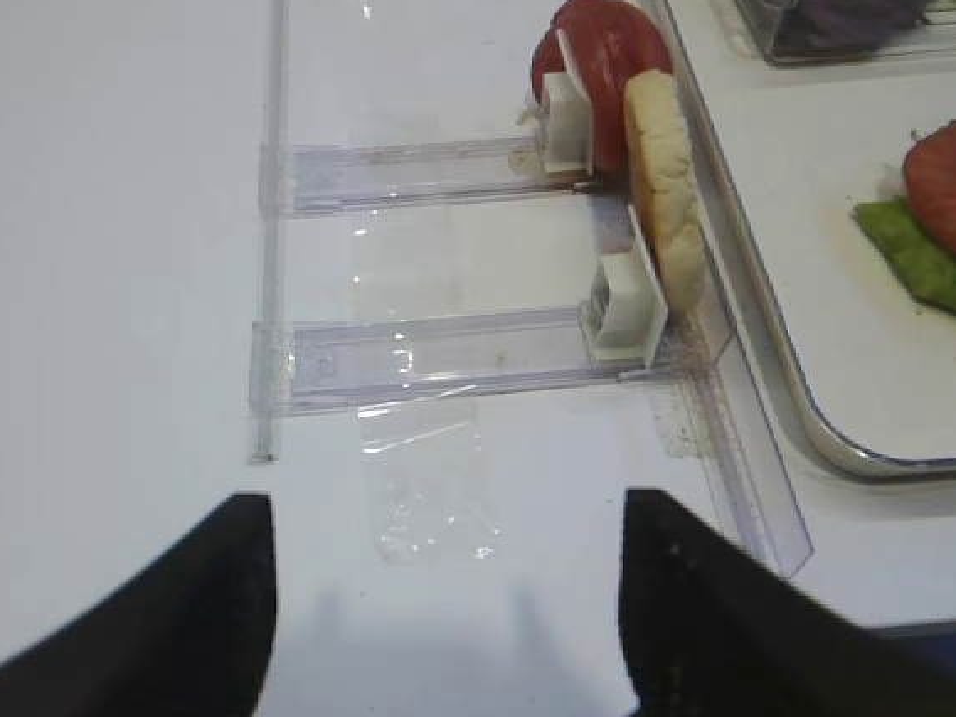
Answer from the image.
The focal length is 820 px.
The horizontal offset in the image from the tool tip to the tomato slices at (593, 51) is 6.2 centimeters right.
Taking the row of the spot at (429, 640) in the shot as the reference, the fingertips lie above it.
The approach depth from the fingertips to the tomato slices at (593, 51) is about 25.2 centimeters.
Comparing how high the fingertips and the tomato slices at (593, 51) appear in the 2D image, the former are lower.
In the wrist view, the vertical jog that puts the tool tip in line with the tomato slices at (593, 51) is 6.3 centimeters up.
